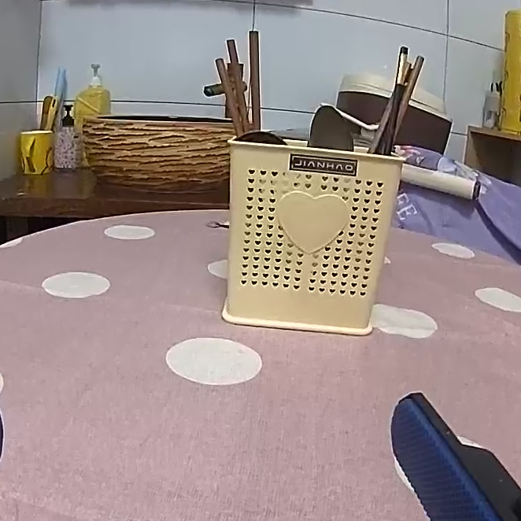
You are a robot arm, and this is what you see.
Estimate the cream perforated utensil holder at <312, 233>'s real width, not how big it looks in the image.
Answer: 128 mm
which one is more distant the round pink polka-dot table at <275, 443> or the woven basket at <157, 152>
Answer: the woven basket
How far are the woven basket at <157, 152> and the cream perforated utensil holder at <312, 233> from each other?
Answer: 568 mm
